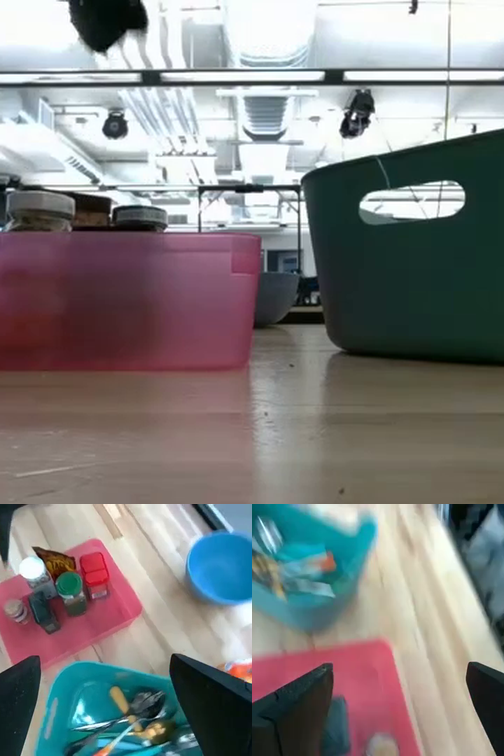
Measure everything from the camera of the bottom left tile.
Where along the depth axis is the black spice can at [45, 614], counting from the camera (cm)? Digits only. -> 38.6
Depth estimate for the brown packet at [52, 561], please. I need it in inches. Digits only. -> 15.2
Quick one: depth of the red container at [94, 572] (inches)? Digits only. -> 16.2
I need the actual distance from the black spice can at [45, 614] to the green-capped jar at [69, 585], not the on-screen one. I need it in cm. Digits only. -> 6.9
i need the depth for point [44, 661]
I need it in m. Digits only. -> 0.439
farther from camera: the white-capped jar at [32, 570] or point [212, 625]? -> point [212, 625]
